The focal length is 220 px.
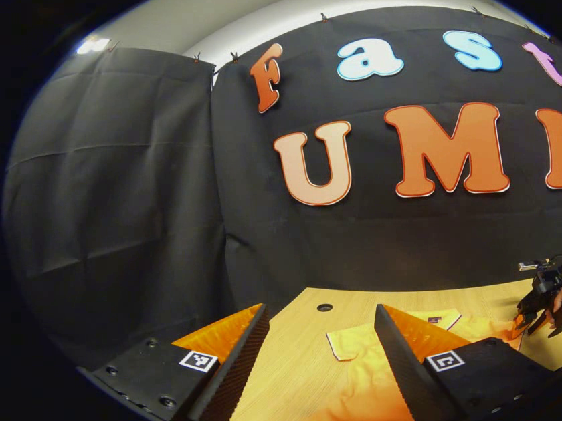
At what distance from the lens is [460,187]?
446 mm

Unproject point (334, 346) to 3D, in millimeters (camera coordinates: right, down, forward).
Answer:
(117, 395, 431)

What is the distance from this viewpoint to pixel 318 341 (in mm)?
468

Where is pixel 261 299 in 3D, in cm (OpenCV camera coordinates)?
(-10.1, 45.4, 89.3)

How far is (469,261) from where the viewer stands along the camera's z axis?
450 millimetres

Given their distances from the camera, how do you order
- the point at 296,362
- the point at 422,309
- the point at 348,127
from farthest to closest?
1. the point at 348,127
2. the point at 422,309
3. the point at 296,362

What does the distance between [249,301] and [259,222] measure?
42.1 centimetres

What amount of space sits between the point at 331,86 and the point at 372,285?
84.6cm

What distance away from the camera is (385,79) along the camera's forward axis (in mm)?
514

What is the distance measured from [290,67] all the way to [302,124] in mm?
330

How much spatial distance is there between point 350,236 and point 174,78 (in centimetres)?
118.5

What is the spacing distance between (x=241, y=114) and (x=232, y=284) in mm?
878

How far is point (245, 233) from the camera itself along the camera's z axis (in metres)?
0.917

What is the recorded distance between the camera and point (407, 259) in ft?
1.982

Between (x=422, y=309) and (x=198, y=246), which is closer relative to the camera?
(x=422, y=309)

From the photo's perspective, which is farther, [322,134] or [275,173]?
[275,173]

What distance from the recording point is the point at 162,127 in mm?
767

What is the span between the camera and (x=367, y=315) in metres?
0.537

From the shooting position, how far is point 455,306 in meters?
0.417

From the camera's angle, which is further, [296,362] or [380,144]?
[380,144]

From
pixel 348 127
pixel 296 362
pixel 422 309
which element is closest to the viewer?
pixel 296 362

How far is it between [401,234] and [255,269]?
0.625 m

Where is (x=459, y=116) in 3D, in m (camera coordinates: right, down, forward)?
(0.493, -0.323, 0.399)
